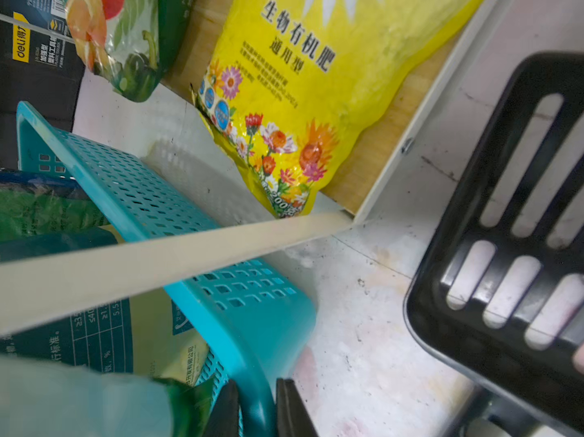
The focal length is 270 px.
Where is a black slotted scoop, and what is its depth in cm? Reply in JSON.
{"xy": [562, 374], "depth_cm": 11.5}
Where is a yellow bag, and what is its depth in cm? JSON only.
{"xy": [311, 65], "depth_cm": 11.5}
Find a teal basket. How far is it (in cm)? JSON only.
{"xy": [248, 311], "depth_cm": 14.2}
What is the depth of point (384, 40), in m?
0.099
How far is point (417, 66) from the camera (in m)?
0.108
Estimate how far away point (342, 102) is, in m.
0.109
